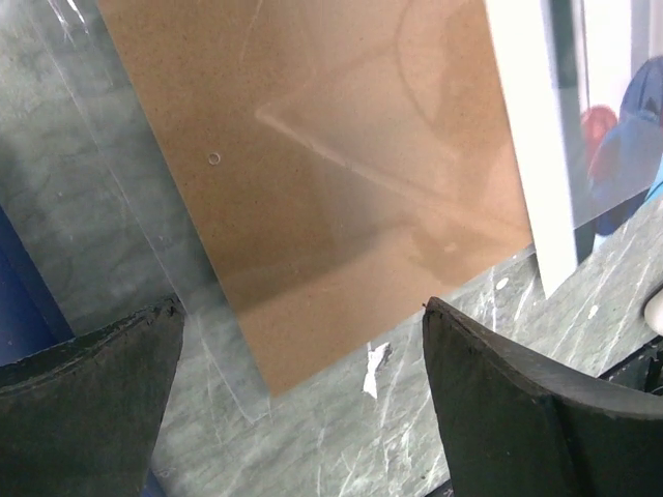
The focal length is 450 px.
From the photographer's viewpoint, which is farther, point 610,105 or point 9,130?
point 610,105

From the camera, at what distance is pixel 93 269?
13.3cm

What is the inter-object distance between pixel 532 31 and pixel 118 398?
195mm

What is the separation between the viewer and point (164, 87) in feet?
0.409

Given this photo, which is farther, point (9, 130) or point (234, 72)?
point (234, 72)

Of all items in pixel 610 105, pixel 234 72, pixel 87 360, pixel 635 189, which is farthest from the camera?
pixel 635 189

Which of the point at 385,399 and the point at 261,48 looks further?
the point at 385,399

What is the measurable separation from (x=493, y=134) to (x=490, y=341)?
0.115 metres

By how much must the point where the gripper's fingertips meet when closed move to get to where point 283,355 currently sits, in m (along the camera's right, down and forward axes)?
(-0.009, 0.025, 0.032)

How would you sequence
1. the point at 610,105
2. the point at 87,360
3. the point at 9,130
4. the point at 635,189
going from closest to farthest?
the point at 87,360, the point at 9,130, the point at 610,105, the point at 635,189

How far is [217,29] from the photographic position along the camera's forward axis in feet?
0.410

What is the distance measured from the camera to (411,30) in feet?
0.503

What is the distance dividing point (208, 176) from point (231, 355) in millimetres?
70

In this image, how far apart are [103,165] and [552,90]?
183 millimetres

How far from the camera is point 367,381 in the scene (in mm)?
214

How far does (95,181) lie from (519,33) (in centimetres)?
16.4

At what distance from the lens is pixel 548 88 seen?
0.643 ft

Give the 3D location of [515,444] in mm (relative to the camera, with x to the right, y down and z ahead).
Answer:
(32, 34, 78)

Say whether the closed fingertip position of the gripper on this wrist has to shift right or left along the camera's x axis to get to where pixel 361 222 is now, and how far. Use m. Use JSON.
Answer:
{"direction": "right", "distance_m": 0.022}

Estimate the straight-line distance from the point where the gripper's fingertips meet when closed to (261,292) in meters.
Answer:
0.022

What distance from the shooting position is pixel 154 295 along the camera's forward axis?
146mm

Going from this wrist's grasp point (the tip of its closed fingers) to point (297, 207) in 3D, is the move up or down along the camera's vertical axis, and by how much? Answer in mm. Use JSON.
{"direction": "up", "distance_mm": 33}

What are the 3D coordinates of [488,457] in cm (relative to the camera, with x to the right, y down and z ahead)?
(3.1, 4.2, 9.0)

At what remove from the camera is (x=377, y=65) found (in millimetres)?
152

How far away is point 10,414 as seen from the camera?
0.213ft

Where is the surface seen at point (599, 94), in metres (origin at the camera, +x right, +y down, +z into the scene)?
(0.128, -0.073, 0.216)

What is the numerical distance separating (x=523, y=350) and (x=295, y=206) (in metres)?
0.088
